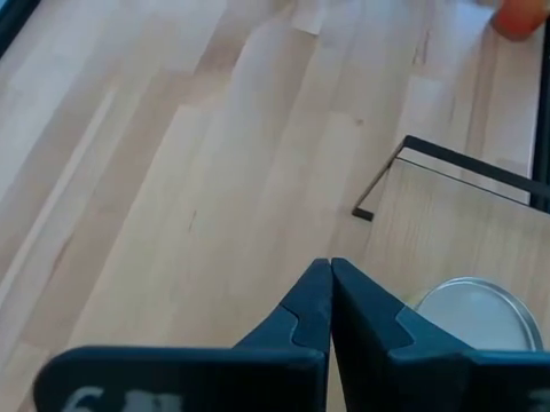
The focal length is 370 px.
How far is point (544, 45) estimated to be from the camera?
54.8cm

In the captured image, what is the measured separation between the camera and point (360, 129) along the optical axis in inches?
19.22

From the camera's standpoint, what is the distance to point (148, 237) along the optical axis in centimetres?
43.2

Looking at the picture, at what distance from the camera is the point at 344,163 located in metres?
0.472

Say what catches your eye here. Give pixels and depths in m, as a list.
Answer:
- flat pale wooden shelf [461,230]: 0.292 m

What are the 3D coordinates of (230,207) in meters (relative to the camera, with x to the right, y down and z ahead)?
(-0.052, 0.002, 0.447)

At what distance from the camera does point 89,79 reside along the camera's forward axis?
19.51 inches

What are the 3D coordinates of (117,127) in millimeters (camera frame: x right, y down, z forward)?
(-198, -99, 475)

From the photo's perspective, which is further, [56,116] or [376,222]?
[56,116]

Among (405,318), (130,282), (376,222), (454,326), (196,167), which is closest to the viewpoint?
(405,318)

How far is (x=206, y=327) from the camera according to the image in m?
0.402

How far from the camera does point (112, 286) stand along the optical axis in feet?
1.353

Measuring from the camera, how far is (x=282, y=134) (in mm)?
481

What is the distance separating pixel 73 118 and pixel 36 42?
0.433 feet

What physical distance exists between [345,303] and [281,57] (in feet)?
1.624

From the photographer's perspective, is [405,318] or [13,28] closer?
[405,318]

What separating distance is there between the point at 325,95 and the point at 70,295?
393 millimetres

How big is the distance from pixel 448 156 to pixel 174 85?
366 millimetres
